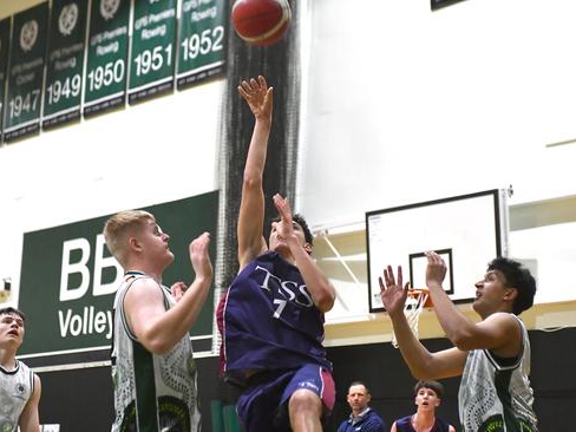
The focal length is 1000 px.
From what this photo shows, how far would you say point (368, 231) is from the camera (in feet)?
31.9

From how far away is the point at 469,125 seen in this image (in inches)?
372

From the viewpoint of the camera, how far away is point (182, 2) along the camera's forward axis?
1279 cm

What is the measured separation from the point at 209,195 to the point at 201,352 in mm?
1795

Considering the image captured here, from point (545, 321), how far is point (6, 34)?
9.88 meters

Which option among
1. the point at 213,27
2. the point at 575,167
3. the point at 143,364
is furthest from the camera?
the point at 213,27

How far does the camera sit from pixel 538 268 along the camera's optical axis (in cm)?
873

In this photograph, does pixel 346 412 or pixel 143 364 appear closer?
pixel 143 364

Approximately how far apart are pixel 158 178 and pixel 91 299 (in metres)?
1.77

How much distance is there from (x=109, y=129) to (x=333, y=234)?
4.35 m

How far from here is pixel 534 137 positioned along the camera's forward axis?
29.3 feet

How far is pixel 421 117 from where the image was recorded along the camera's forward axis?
32.3 ft

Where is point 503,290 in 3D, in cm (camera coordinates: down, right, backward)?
(37, 106, -492)

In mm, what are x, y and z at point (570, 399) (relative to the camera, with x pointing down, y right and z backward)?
(1524, 2347, -8304)

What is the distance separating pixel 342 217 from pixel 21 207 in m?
5.75

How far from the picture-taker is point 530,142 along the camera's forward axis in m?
8.95

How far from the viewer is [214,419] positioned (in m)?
10.6

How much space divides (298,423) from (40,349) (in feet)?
30.9

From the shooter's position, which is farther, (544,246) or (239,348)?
(544,246)

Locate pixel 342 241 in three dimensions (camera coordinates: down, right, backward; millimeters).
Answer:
(262, 566, -10345)

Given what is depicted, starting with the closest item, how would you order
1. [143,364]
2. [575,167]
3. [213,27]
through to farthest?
[143,364] → [575,167] → [213,27]

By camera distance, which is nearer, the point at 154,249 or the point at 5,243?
the point at 154,249

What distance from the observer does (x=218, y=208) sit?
36.7 feet
